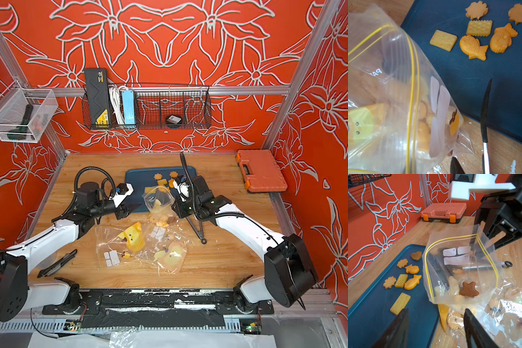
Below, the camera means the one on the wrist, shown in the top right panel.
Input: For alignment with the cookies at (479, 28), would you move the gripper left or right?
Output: right
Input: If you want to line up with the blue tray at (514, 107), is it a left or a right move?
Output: right
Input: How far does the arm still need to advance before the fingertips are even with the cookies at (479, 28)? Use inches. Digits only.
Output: 9
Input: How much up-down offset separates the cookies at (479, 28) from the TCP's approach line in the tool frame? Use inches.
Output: up by 4
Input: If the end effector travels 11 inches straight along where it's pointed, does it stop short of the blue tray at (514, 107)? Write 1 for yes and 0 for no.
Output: 0
